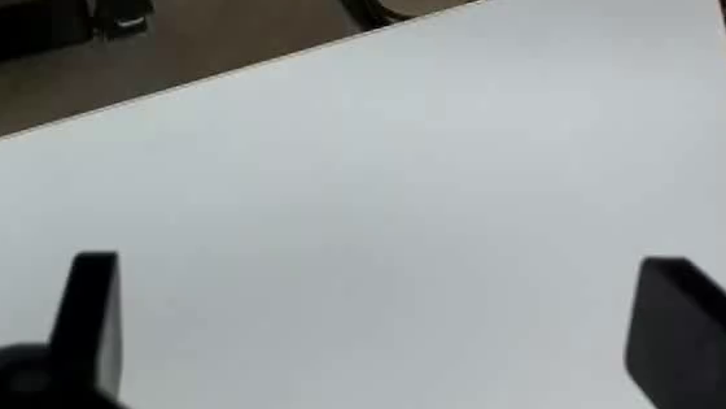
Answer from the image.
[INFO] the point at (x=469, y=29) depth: 71.6 cm
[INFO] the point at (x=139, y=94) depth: 146.2 cm
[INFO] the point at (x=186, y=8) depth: 148.3 cm
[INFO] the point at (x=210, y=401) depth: 65.8 cm
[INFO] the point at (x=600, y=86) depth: 75.2 cm
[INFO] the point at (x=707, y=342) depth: 14.7 cm
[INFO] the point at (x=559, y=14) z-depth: 73.9 cm
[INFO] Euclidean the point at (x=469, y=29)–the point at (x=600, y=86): 11.2 cm
